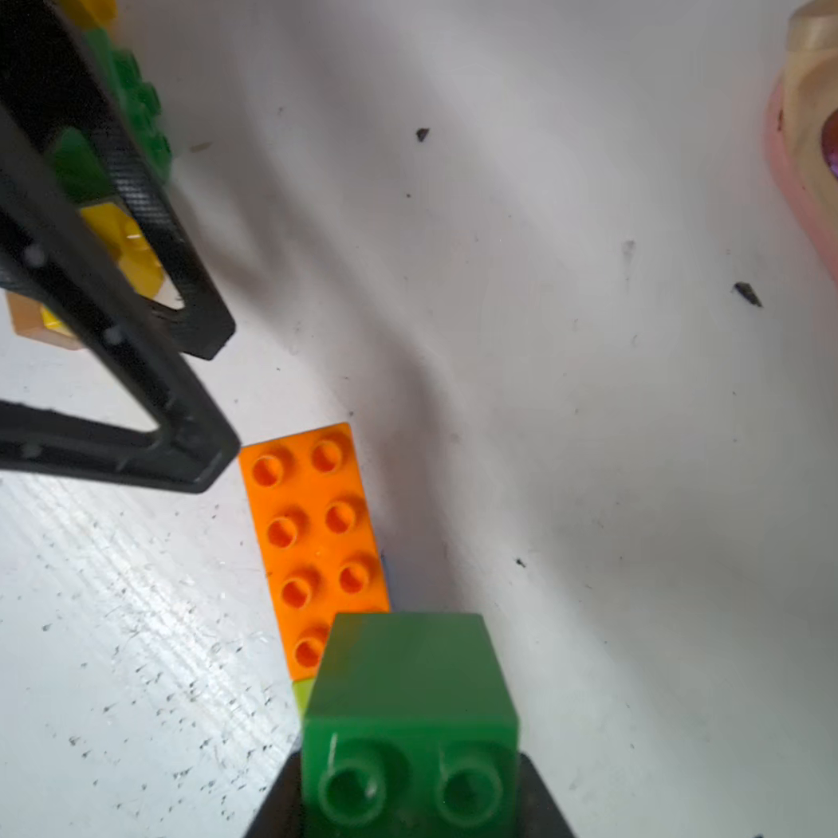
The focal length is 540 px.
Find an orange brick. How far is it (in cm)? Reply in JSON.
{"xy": [307, 500], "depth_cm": 14.7}
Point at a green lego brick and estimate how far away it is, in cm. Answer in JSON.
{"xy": [408, 769], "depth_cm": 7.3}
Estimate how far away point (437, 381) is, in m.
0.21
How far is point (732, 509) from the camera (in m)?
0.22
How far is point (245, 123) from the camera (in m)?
0.20
